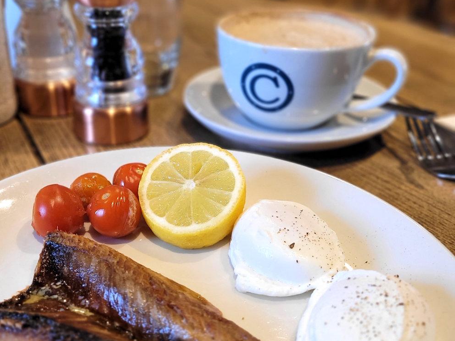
What is the real-world size of the white coffee cup at its longest? ~13.3 cm
What's the span of the white saucer located at (264, 139) along its longest direction? ~14.8 cm
Report the depth value at the pepper grinder located at (108, 50). ~50.2 cm
